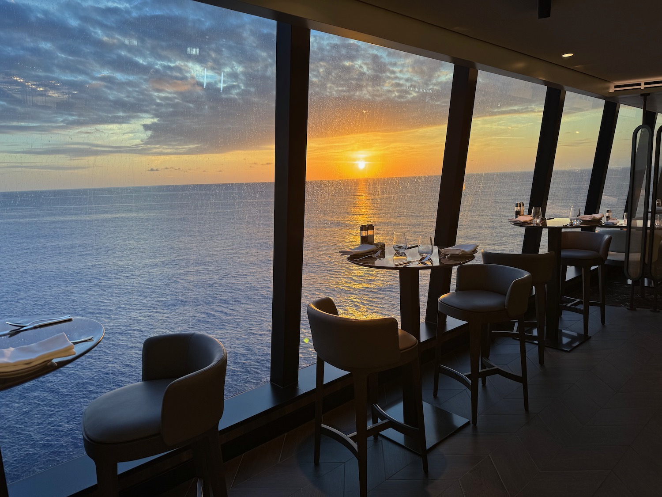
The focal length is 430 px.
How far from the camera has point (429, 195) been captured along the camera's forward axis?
3.91 m

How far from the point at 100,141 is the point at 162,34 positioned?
0.65m

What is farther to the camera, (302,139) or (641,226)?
(641,226)

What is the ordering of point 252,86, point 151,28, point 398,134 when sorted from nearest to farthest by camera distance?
point 151,28
point 252,86
point 398,134

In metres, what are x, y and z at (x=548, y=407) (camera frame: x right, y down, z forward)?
(1.44, 1.05, 2.88)

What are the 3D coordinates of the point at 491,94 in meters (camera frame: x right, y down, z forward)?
(1.68, -1.61, 4.54)

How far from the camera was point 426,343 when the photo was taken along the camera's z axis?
3523 millimetres

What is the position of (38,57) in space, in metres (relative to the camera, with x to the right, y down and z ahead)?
(-1.28, -0.83, 1.89)

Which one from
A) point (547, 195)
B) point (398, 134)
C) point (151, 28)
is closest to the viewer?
point (151, 28)

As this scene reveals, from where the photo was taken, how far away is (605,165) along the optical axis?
19.6 ft

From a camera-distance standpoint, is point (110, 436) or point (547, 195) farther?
point (547, 195)

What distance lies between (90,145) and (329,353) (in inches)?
59.8

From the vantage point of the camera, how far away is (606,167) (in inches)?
236

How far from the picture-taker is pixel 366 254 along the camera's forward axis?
255cm

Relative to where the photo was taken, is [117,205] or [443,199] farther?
[443,199]

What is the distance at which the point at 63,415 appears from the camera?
220 cm

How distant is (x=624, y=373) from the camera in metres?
3.35

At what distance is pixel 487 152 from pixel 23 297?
4190mm

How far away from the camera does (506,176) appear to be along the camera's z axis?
16.0ft

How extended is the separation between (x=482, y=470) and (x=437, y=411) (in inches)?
22.4

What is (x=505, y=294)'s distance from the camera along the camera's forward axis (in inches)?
119

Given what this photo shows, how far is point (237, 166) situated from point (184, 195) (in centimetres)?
36

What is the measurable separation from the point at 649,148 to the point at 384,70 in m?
3.22
